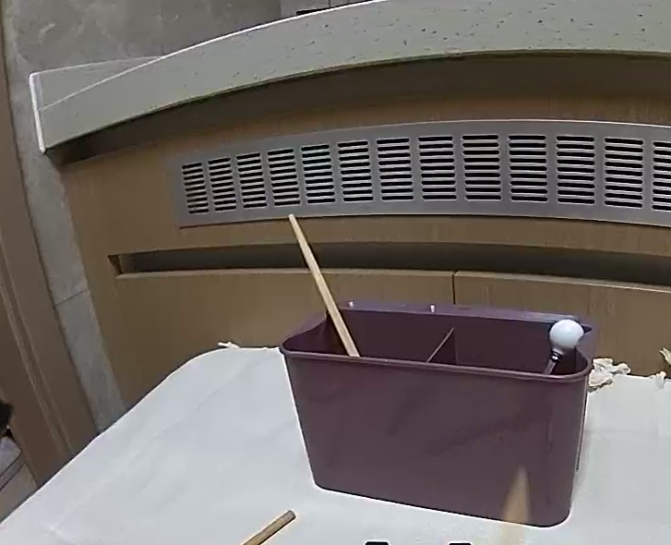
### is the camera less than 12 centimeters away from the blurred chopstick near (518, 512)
No.

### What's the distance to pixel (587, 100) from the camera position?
About 39.0 centimeters.

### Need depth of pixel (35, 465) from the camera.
About 74.5 centimeters.

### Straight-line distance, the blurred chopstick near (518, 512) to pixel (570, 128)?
About 28.5 centimeters.

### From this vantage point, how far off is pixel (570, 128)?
About 40.3 centimeters.

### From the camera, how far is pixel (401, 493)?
About 34.1 centimeters.

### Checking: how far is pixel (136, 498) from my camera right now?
About 39.2 centimeters.

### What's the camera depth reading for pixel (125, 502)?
About 38.9 centimeters.

